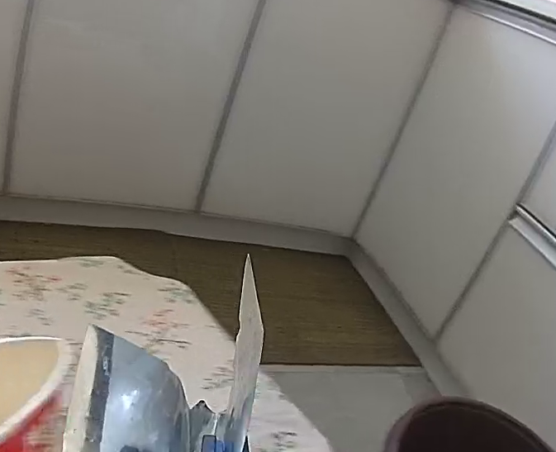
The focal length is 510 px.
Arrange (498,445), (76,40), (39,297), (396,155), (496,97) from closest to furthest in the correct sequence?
1. (39,297)
2. (498,445)
3. (76,40)
4. (496,97)
5. (396,155)

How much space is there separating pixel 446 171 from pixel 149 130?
0.601 m

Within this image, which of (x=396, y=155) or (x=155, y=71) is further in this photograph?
(x=396, y=155)

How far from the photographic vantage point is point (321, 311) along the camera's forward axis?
1.096 m

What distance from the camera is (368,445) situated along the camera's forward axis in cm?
79.0

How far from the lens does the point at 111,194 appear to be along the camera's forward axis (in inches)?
40.19

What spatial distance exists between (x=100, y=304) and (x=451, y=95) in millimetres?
853

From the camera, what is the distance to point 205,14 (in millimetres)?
891

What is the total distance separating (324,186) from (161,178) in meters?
0.375

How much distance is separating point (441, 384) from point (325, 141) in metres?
0.571

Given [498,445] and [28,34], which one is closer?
[498,445]

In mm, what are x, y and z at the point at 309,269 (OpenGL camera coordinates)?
(76, -105, -1237)

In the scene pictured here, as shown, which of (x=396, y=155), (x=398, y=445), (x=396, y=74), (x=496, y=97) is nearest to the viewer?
(x=398, y=445)

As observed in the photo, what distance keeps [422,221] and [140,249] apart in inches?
23.81

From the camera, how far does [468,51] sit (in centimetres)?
98.7

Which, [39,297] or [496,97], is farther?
[496,97]

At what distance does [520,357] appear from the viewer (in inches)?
30.62

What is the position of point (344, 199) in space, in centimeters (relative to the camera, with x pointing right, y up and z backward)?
(15.8, 6.6, -122.0)

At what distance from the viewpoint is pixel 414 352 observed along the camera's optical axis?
1083 mm

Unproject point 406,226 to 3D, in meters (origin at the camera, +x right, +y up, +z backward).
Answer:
(0.285, 0.005, -1.115)

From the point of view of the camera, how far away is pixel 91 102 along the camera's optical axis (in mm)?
902

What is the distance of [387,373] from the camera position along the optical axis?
0.986 m

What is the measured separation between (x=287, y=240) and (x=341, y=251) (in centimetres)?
16.3
